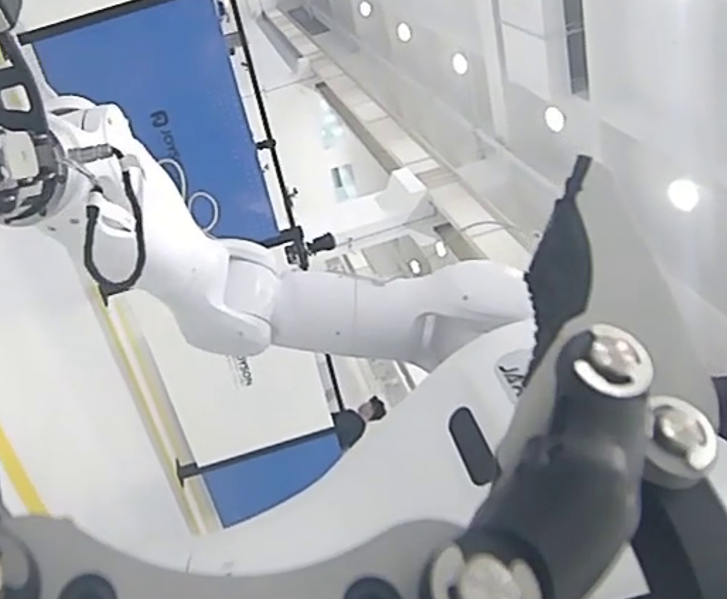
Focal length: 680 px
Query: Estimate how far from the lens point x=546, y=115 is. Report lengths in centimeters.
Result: About 653.4 centimeters.
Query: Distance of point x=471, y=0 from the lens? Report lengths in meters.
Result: About 6.390 meters.
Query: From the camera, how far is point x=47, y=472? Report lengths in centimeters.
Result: About 240.2 centimeters.
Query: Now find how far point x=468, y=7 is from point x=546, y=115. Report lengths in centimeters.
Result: About 130.6 centimeters.
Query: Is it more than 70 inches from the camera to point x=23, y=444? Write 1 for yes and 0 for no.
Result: 1
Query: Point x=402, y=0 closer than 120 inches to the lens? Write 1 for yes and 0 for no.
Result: 0
